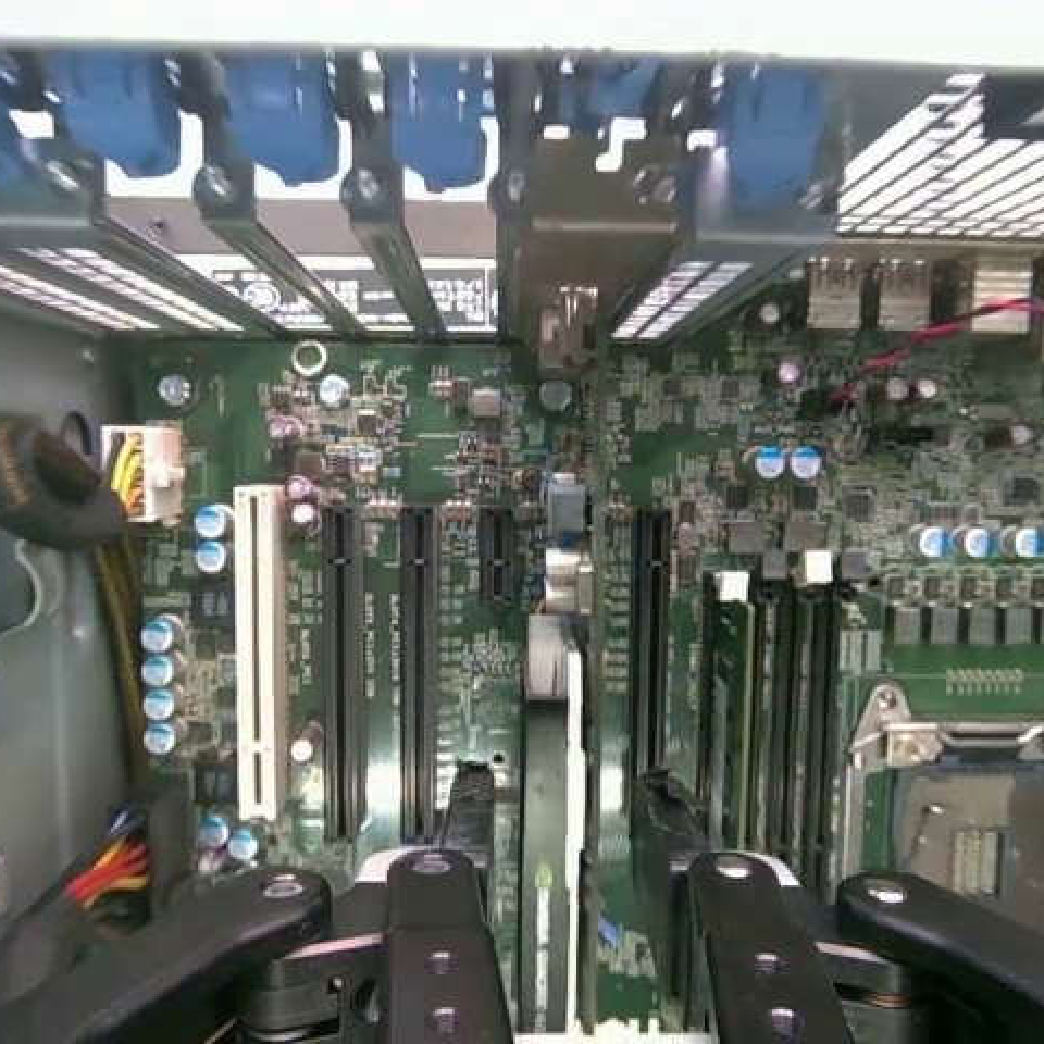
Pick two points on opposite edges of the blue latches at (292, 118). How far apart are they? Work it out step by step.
Physical size ≈ 1.2 cm
Opposite edges: (232, 124), (333, 114)
Size in the image = √((333 - 232)² + (124 - 114)²) = 101 px
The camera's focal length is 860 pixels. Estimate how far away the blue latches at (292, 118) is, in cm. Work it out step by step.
Depth = focal length · physical size / size in the image = 860 · 1.2 / 101 = 10.2 cm
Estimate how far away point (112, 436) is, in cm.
20.2
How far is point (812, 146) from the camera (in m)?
0.107
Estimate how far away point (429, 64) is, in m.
0.097
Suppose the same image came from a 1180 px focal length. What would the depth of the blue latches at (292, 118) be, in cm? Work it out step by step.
Depth = focal length · physical size / size in the image = 1180 · 1.2 / 101 = 14.0 cm
